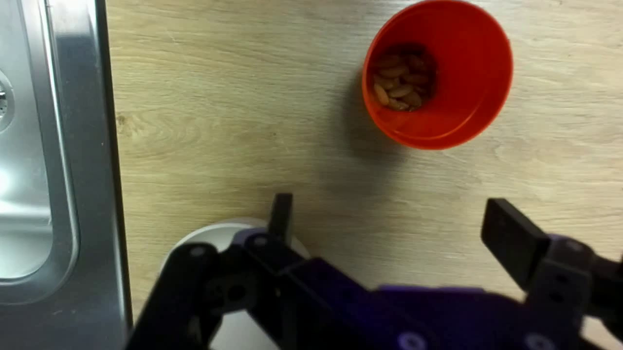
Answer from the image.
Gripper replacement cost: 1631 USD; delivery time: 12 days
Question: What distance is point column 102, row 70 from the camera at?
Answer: Approx. 32.9 centimeters.

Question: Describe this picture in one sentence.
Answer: A dark robotic gripper is seen from above over a light wood-look surface, with a red cup holding some almond-like pieces, a partly hidden white round object, and a metal sink at the left.

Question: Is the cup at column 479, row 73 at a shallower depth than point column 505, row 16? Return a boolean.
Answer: True

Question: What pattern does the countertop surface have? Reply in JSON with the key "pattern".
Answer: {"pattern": "wood grain"}

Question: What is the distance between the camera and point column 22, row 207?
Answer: Approx. 37.3 centimeters.

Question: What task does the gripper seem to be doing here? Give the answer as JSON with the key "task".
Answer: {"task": "possibly handling a cup of nut-like pieces, perhaps to pick it up or pour it out"}

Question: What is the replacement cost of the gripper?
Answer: 1631 USD

